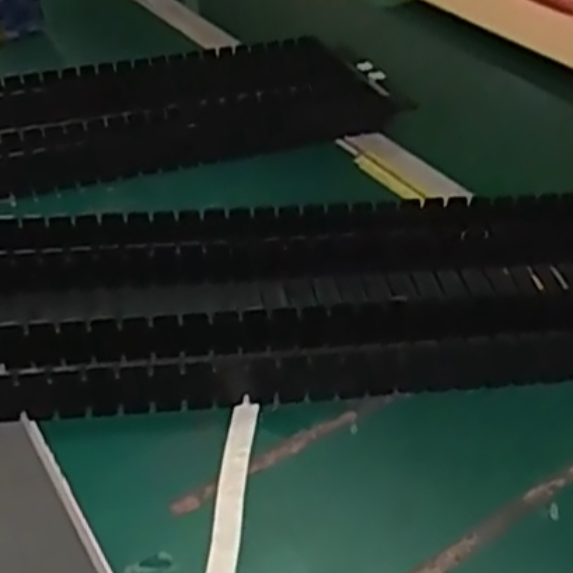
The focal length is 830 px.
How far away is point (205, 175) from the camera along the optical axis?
607 mm

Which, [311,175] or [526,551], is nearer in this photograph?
[526,551]

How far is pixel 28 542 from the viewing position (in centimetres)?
126.5

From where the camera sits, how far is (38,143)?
565 millimetres

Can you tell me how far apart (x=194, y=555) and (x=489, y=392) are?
175 millimetres

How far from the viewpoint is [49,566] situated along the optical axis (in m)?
1.26

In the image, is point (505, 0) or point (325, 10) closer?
point (505, 0)

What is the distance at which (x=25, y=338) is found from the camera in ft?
1.39

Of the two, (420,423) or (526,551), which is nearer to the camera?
(526,551)

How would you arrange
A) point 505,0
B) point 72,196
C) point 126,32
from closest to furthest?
point 72,196 < point 126,32 < point 505,0

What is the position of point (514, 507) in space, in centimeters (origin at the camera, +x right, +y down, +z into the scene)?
(10.3, 9.9, 38.4)

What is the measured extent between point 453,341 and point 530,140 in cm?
88.0

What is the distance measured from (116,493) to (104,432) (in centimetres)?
4.1

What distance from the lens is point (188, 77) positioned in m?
0.67

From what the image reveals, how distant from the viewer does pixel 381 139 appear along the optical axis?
2.139 feet

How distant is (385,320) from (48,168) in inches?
10.45

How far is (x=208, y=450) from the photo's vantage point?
399mm

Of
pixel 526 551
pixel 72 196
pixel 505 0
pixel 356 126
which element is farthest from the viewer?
pixel 505 0

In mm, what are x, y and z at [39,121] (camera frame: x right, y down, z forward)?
(-180, -121, 599)

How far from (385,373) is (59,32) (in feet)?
1.80

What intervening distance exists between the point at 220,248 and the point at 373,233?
0.09 m

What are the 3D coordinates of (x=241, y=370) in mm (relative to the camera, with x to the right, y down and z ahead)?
(-22, 41, 412)

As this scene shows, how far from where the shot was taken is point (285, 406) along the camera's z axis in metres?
0.43
